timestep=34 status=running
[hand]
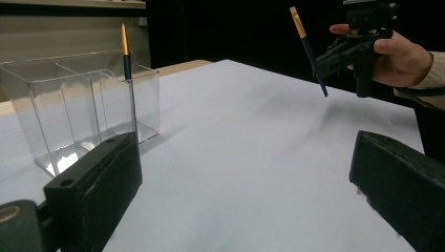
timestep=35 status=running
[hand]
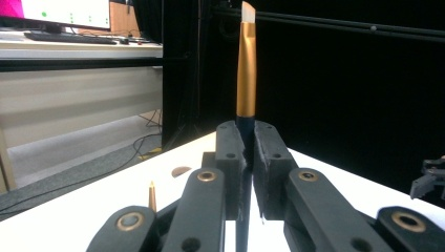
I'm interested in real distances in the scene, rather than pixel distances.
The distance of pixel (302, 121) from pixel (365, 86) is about 33.0 centimeters.
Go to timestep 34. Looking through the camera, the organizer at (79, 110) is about 20.1 centimeters away.
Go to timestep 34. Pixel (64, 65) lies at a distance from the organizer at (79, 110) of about 6.3 centimeters.
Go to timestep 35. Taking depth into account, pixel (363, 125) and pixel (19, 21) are 186.9 centimeters apart.
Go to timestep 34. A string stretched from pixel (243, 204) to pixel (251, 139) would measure 11.9 centimeters.
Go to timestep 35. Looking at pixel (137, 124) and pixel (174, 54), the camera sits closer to pixel (174, 54).
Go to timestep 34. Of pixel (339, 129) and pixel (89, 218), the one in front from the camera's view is pixel (89, 218).
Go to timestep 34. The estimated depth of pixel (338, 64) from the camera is 32.3 centimeters.
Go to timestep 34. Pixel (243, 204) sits 21.9 centimeters from the camera.
